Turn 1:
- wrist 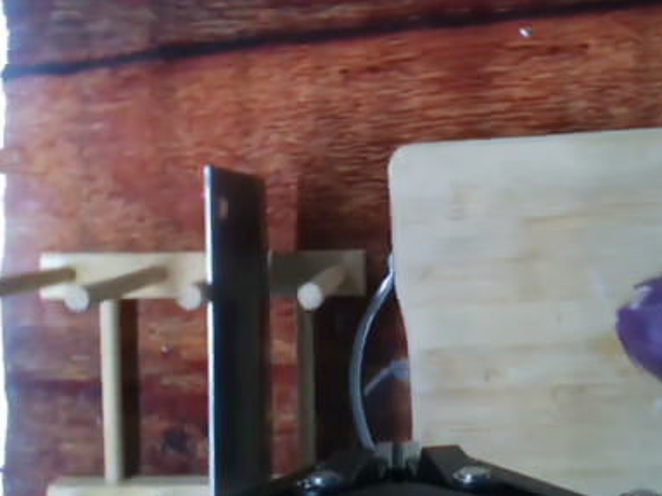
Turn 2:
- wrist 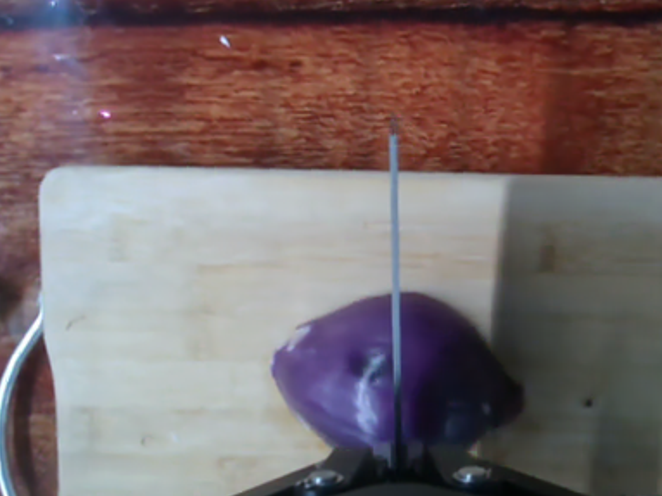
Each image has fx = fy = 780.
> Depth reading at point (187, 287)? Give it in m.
0.323 metres
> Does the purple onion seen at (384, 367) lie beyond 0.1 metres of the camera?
Yes
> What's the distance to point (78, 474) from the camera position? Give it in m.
0.338 metres
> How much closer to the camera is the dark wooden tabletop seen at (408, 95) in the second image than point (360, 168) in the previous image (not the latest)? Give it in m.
0.066 metres
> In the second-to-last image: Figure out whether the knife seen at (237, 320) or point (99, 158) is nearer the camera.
The knife seen at (237, 320)
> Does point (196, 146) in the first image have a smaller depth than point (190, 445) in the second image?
No
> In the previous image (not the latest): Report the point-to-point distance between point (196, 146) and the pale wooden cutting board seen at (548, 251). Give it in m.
0.181 metres
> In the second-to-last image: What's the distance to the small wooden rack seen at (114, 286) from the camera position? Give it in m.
0.320 metres
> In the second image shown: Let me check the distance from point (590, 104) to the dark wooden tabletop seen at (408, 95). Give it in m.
0.075 metres
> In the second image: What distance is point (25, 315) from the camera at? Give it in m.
0.348 metres
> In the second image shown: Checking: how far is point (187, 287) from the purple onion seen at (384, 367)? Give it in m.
0.105 metres
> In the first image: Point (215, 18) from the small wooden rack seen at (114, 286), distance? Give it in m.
0.150 metres
